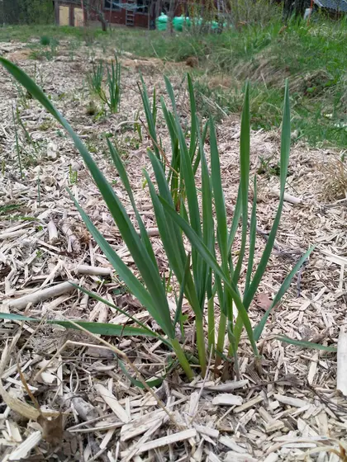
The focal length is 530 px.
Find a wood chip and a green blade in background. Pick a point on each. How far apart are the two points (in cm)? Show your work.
Wood chip: at (168, 440), depth ≈ 54.0 cm
Green blade in background: at (280, 205), depth ≈ 55.3 cm
Gap in the image plane ≈ 26.9 cm
Depth gap = 55.3 - 54.0 = 1.3 cm
Distance = sqrt(gap in the image plane^2 + depth gap^2) = sqrt(26.9^2 + 1.3^2) = 26.9 cm
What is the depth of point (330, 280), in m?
0.824
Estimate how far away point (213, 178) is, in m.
0.547
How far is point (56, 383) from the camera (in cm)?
60.6
